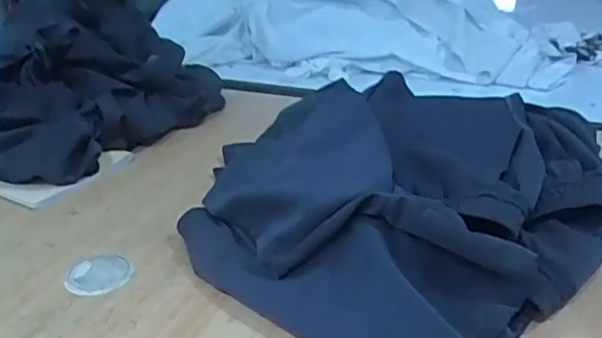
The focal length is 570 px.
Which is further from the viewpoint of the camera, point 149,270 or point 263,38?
point 263,38

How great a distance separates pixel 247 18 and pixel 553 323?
3.158 ft

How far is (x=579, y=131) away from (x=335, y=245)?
1.087ft

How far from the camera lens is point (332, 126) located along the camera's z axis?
2.125ft

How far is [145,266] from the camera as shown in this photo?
58.2 cm

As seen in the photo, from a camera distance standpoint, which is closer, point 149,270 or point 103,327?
point 103,327

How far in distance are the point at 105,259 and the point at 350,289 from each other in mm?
265

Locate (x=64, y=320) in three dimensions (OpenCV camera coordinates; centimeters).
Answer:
(-21.7, 13.9, 51.0)

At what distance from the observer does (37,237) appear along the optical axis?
63.9 cm

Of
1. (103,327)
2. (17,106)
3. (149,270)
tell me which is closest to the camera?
(103,327)

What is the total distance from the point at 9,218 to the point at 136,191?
0.151 metres

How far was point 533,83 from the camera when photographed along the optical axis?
1121 millimetres

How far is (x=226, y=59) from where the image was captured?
129.7cm

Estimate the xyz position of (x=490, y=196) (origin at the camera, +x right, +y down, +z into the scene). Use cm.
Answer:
(16.9, 2.5, 51.2)

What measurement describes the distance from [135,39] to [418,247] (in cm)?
69.3

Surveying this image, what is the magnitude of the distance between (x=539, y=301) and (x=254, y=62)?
3.044 ft

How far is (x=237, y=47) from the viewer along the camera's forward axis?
127.9 cm

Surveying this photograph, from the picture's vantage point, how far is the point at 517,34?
124.5 cm

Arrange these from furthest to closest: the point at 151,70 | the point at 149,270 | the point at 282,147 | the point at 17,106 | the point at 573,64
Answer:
the point at 573,64 > the point at 151,70 > the point at 17,106 > the point at 282,147 > the point at 149,270

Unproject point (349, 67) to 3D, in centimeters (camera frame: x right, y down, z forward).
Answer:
(10.1, -21.4, 119.4)

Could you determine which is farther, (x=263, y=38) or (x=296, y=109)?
(x=263, y=38)

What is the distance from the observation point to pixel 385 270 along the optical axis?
1.598 feet

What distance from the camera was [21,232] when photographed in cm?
64.8
